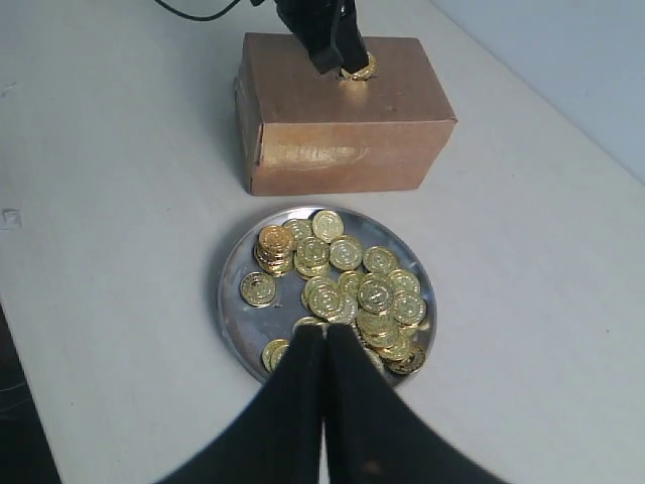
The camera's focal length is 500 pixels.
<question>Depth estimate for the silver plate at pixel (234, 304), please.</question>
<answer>44.1 cm.</answer>
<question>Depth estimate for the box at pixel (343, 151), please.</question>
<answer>48.1 cm.</answer>
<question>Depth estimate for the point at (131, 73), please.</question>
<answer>59.1 cm.</answer>
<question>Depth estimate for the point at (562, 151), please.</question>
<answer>64.6 cm.</answer>
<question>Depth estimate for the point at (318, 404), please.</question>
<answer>9.1 cm.</answer>
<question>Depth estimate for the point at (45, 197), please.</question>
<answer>47.4 cm.</answer>
